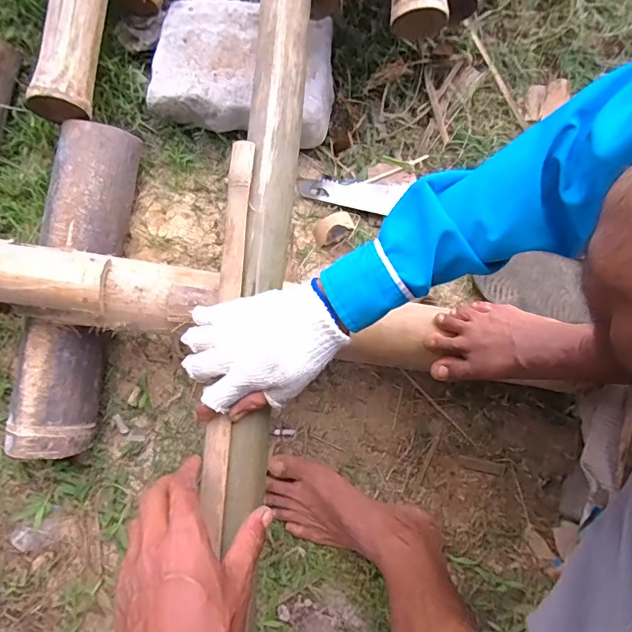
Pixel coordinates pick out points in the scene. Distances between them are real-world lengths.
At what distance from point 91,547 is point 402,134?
769 millimetres

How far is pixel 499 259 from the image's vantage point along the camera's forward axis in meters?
0.373

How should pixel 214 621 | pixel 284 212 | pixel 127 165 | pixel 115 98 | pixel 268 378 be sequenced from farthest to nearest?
pixel 115 98, pixel 127 165, pixel 284 212, pixel 268 378, pixel 214 621

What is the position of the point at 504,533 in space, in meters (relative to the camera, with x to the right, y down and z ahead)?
(0.262, 0.301, 0.647)

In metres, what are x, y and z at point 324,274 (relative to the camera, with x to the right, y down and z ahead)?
(0.008, -0.038, 0.410)

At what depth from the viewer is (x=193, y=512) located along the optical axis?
1.137 ft

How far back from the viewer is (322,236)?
67.5cm

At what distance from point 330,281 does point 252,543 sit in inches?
8.68

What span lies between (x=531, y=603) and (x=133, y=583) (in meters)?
0.552

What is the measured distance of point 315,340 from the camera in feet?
1.341

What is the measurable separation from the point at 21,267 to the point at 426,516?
0.574 m

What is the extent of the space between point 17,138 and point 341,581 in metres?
0.812

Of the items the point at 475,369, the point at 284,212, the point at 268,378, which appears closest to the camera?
the point at 268,378

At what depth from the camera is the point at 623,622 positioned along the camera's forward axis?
11.51 inches

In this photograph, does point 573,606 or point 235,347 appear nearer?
point 573,606

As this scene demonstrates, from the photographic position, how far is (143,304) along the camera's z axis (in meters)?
0.524

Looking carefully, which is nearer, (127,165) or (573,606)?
(573,606)

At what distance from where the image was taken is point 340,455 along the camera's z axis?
66.0 centimetres

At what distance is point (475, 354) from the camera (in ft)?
1.800

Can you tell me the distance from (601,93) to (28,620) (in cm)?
88.2

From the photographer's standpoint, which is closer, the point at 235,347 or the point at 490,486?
the point at 235,347

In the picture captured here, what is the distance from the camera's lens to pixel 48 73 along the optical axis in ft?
1.889

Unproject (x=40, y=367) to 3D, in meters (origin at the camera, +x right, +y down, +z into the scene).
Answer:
(-0.348, 0.065, 0.578)
